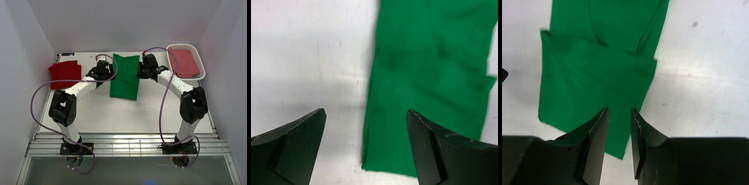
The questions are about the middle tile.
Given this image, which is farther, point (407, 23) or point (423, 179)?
point (407, 23)

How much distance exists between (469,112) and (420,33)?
0.522 feet

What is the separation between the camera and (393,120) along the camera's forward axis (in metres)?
0.25

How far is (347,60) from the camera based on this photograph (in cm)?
24.2

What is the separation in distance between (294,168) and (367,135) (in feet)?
0.50

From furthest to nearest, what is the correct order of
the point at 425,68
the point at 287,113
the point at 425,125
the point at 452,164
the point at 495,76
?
the point at 495,76 → the point at 425,68 → the point at 287,113 → the point at 425,125 → the point at 452,164

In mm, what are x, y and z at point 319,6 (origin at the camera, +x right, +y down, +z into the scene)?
(-82, -127, 234)

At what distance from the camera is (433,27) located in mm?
255

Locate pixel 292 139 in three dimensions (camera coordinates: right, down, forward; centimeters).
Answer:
(-4.7, 2.7, 8.8)

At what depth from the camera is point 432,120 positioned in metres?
0.26

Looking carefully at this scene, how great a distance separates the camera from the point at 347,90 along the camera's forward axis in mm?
243

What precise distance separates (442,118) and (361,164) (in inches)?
5.92

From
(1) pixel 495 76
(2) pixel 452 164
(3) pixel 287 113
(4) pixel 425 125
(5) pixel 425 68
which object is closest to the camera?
(2) pixel 452 164

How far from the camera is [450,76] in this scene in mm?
262

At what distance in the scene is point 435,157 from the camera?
0.08m

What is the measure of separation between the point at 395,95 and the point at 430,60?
0.08 metres

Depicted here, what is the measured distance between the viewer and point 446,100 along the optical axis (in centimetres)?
26.5

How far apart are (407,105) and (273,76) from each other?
0.20 metres

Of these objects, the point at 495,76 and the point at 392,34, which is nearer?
the point at 392,34

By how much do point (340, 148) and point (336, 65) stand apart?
0.13 metres

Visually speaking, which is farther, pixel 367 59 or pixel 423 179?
pixel 367 59

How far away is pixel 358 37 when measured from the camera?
0.24 metres

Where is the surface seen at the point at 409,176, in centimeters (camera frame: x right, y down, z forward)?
(5.7, 13.6, 25.7)
